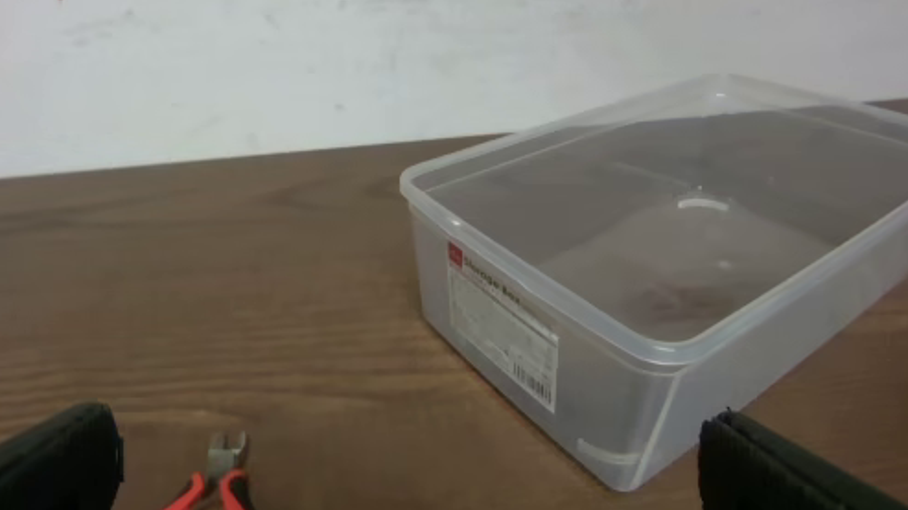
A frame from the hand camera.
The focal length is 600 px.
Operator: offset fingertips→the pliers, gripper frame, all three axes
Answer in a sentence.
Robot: Move the gripper 0.085 metres to the left, 0.151 metres down and 0.126 metres forward.
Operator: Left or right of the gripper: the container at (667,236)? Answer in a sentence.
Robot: It's right for the container.
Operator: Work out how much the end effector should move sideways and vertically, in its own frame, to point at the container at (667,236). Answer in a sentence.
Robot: The sideways and vertical offset from the gripper's axis to the container at (667,236) is 0.194 metres to the right and 0.132 metres down.
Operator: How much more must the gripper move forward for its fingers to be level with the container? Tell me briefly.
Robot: Something like 0.333 metres.
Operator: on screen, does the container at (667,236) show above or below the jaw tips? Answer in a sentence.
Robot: In the picture, the container at (667,236) is above the jaw tips.
